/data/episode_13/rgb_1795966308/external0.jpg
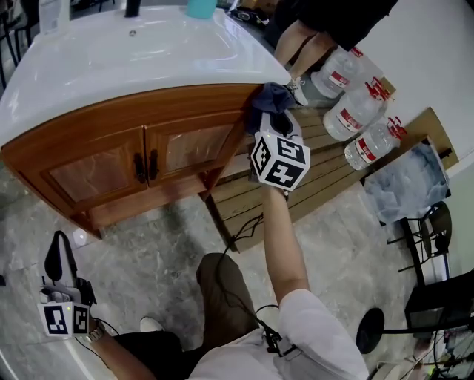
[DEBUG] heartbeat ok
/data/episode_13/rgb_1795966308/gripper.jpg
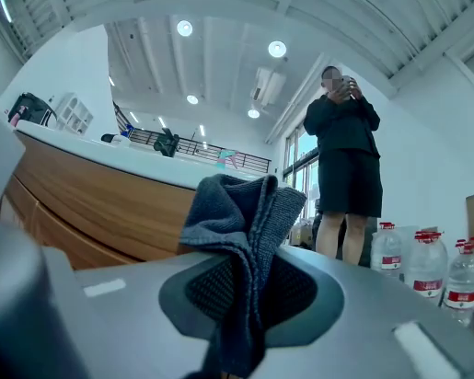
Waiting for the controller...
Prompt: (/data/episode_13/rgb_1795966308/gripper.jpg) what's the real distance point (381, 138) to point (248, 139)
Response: I get 6.03 metres.

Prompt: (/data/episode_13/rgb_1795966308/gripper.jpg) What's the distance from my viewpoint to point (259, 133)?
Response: Looks like 6.94 metres.

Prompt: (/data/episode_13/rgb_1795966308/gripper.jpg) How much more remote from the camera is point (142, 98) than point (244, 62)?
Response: Around 2.15 metres, I think.

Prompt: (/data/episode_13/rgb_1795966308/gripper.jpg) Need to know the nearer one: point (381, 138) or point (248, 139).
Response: Point (381, 138) is the nearer one.

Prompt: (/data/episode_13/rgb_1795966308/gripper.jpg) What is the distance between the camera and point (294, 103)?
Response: I'd say 4.21 metres.

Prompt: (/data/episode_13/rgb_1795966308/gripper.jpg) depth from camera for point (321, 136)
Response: It's about 0.82 metres away.

